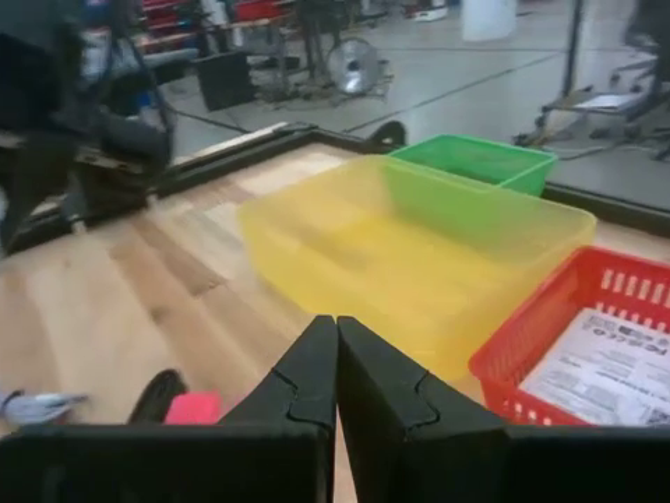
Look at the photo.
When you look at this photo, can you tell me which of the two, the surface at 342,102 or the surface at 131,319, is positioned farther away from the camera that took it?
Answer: The surface at 342,102
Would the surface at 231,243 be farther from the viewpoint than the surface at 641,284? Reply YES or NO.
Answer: YES
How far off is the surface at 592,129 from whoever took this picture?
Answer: 2976mm
